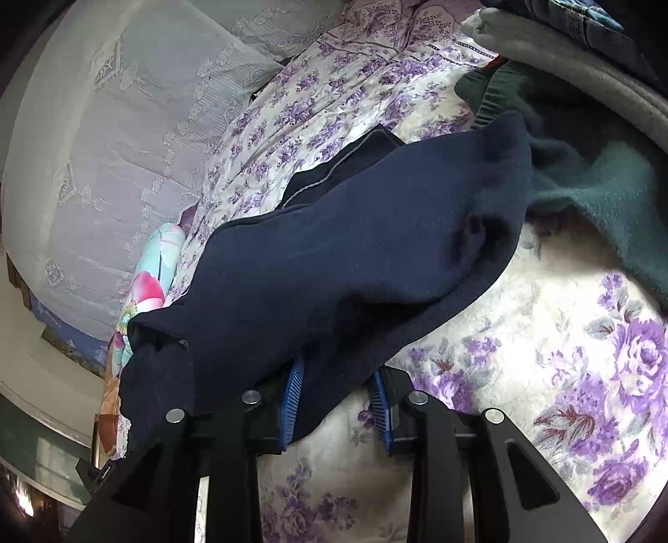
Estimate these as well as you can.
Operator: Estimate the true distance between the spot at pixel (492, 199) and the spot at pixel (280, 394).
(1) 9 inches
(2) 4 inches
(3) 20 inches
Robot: 2
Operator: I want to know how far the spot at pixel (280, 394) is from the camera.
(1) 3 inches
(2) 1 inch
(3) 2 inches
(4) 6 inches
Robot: 1
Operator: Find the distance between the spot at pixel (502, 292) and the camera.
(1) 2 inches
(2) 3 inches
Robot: 2
